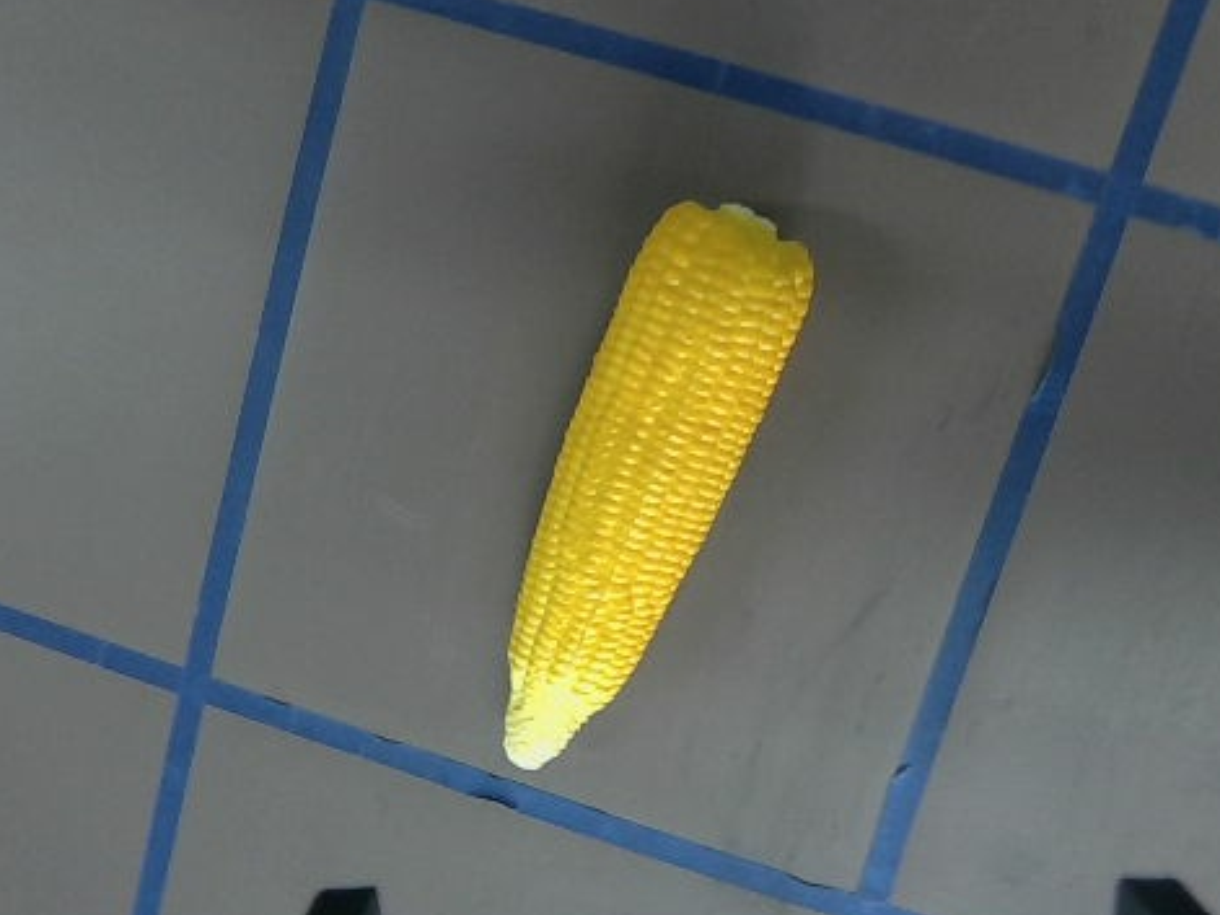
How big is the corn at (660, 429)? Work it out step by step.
Physical span ≈ 18.2 cm
Opposite edges: (519, 766), (751, 213)
Span in pixels = √((751 - 519)² + (766 - 213)²) = 600 px
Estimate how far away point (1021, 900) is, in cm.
38.5
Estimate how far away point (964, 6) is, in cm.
34.5
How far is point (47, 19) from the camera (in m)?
0.381
